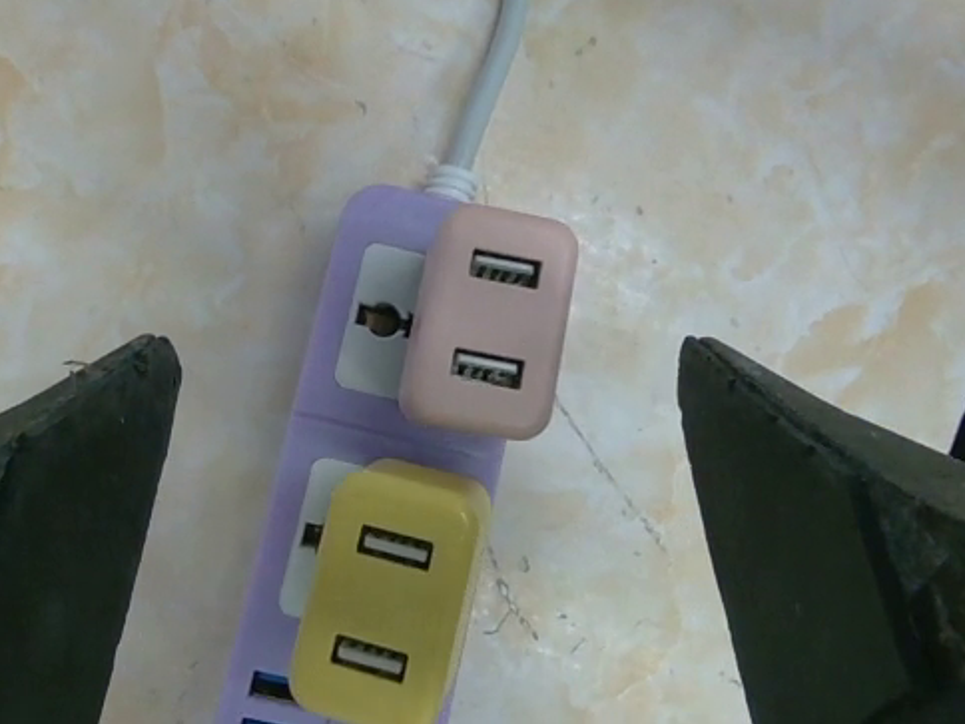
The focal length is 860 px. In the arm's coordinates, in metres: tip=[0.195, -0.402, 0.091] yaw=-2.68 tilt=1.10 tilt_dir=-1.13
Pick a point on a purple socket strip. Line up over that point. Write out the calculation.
Purple socket strip: at (349, 427)
Spot straight below the gripper: (424, 361)
Error right in the picture: about -0.014 m
Error up in the picture: about -0.011 m
Picture right, in the arm's axes = (cos(yaw), sin(yaw)) = (cos(-2.68), sin(-2.68)) = (-0.895, -0.445)
Picture up, in the arm's axes = (-sin(yaw), cos(yaw)) = (0.445, -0.895)
Move = error right * picture right + error up * picture up = -0.014 * (-0.895, -0.445) + (-0.011) * (0.445, -0.895) = (0.008, 0.016) m
Goal = tip + move = (0.195, -0.402) + (0.008, 0.016) = (0.203, -0.386) m
Length of the move = sqrt(0.008^2 + 0.016^2) = 0.018 m
Lined up before the move (within 0.02 m)? 0.018 < 0.02, so yes
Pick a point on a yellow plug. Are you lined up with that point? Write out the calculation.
Yellow plug: at (383, 623)
Spot straight below the gripper: (424, 361)
Error right in the picture: about -0.007 m
Error up in the picture: about -0.043 m
Picture right, in the arm's axes = (cos(yaw), sin(yaw)) = (cos(-2.68), sin(-2.68)) = (-0.895, -0.445)
Picture up, in the arm's axes = (-sin(yaw), cos(yaw)) = (0.445, -0.895)
Move = error right * picture right + error up * picture up = -0.007 * (-0.895, -0.445) + (-0.043) * (0.445, -0.895) = (-0.013, 0.042) m
Goal = tip + move = (0.195, -0.402) + (-0.013, 0.042) = (0.182, -0.360) m
Length of the move = sqrt((-0.013)^2 + 0.042^2) = 0.044 m
Lined up (within 0.02 m)? 0.044 >= 0.02, so no
